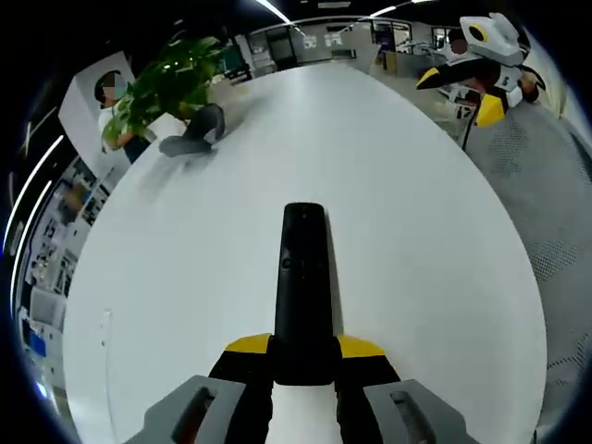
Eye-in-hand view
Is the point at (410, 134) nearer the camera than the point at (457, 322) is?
no
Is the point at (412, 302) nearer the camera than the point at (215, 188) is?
yes
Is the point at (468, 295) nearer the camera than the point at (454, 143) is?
yes
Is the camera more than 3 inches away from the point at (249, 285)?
yes
